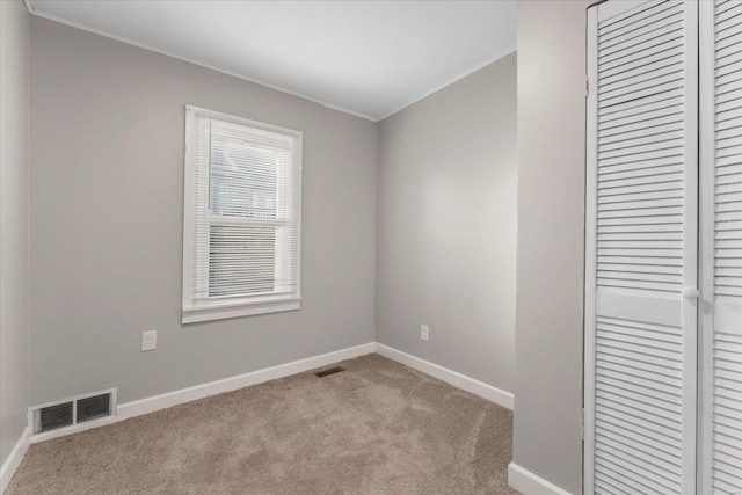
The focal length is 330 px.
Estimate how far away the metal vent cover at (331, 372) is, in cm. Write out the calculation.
Edges: (316, 375), (344, 367)
Actual span ≈ 25.6 cm
Apparent span = sqrt((344 - 316)^2 + (375 - 367)^2) = 29 px
Distance = focal length * actual span / apparent span = 330 * 25.6 / 29 = 291.3 cm
